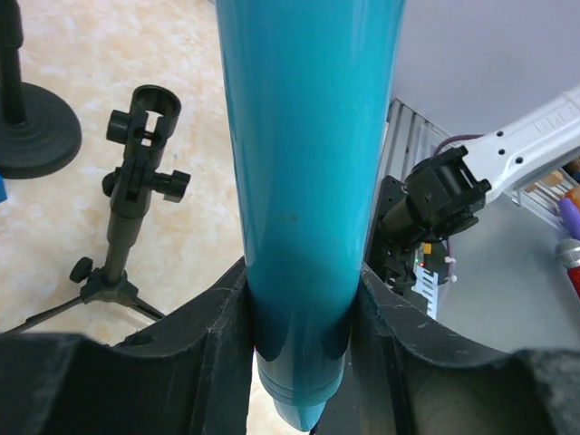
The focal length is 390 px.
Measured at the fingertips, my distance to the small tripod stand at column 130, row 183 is 11.1 cm.
